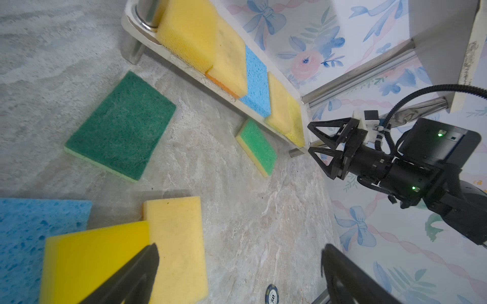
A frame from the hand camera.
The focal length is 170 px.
Q: Pulled directly away from the camera, would the pale yellow sponge at 186,30 lead the way ahead of the blue sponge at 256,99?
A: no
Q: Starting your eye at the blue sponge at 256,99 in the image and moving it to the green sponge at 115,139, does your gaze move left or right?
A: left
Q: For a vector drawn from the blue sponge at 256,99 to the green sponge at 115,139 in image coordinates, does its horizontal component point left or right?
A: left
